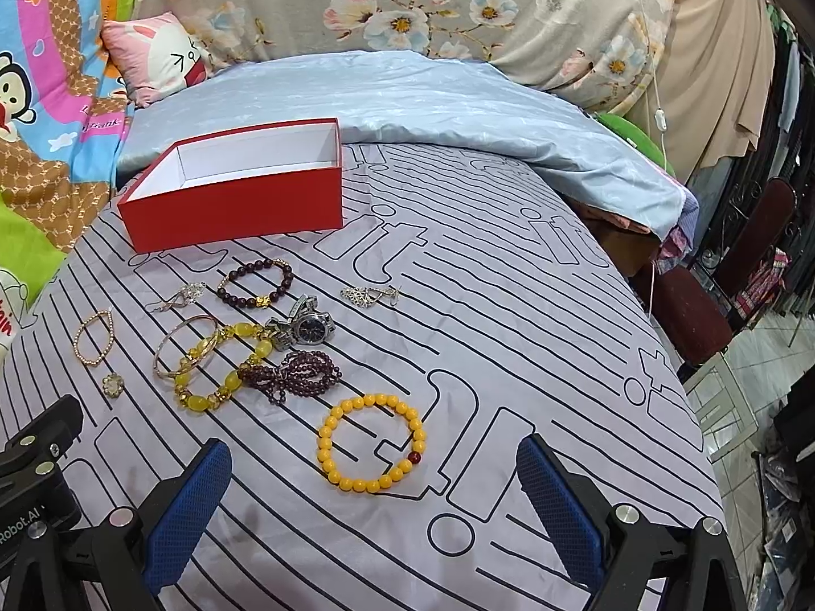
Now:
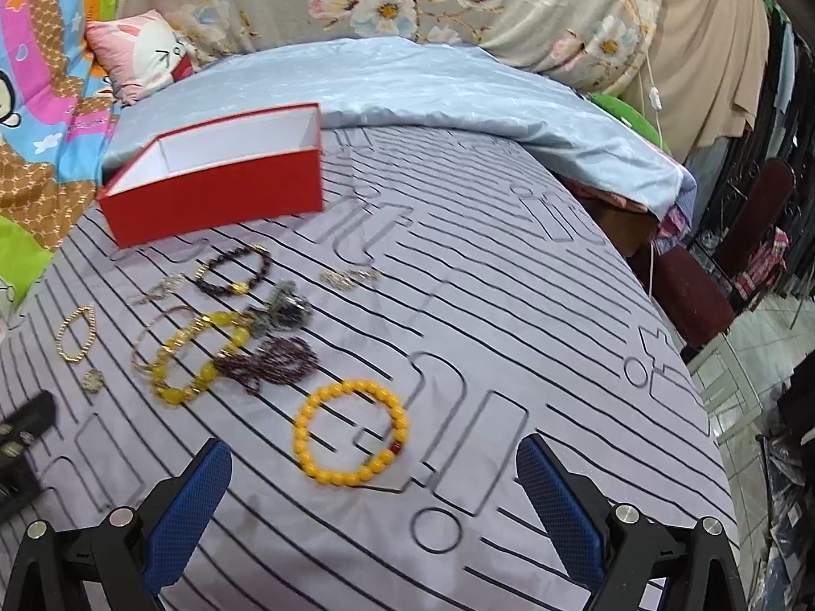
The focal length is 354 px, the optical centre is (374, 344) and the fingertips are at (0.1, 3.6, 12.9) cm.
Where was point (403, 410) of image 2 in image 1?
[421, 423]
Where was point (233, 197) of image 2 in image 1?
[253, 210]
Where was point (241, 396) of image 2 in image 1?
[265, 406]
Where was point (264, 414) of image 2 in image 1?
[288, 424]
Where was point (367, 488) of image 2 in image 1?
[387, 495]
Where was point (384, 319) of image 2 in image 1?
[403, 337]
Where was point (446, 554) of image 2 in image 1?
[459, 557]
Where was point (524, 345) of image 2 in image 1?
[532, 365]
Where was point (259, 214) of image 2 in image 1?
[279, 228]
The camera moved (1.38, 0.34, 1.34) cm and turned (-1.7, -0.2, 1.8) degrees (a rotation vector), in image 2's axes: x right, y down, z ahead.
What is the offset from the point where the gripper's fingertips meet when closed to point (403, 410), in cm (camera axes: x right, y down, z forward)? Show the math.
In image 1: (421, 423)
Lens distortion: small
Corrected for the turn = (421, 423) rotated by (1.7, 0.2, -1.8) degrees = (424, 411)
Shift in x = 424 − 403 = 21 px
Pixels from centre = 424 − 374 = 50 px
Depth = (focal length × move right − pixels from centre × move ahead) / shift = (354 × 1.38 − 50 × 1.34) / 21 = (488.52 − 67) / 21 = 421.52 / 21 = 20.1 cm
Right of the camera = (x − centre x) × depth / focal length = (403 − 374) × 20.1 / 354 = 1.6 cm
Down from the camera = (y − centre y) × depth / focal length = (410 − 344) × 20.1 / 354 = 3.7 cm
From the fingertips = (right, down, depth) − fingertips = (1.6, 3.7, 20.1) − (0.1, 3.6, 12.9) = (1.5, 0.1, 7.2) cm
Between the fingers? no
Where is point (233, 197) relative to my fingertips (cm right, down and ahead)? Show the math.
In image 1: (253, 210)
Lens distortion: too large to triangulate
Depth by eye ≈ 28.0 cm
Right of the camera ≈ -12.7 cm
Down from the camera ≈ -13.1 cm
From the fingertips = (right, down, depth) − fingertips = (-12.7, -13.1, 28.0) − (0.1, 3.6, 12.9) = (-12.8, -16.7, 15.1) cm
Between the fingers? no
